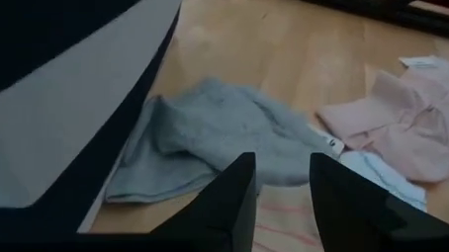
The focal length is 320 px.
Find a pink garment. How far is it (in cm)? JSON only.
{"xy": [423, 114], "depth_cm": 37.9}
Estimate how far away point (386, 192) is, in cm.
7.7
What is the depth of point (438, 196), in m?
0.296
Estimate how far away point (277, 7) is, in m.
0.574
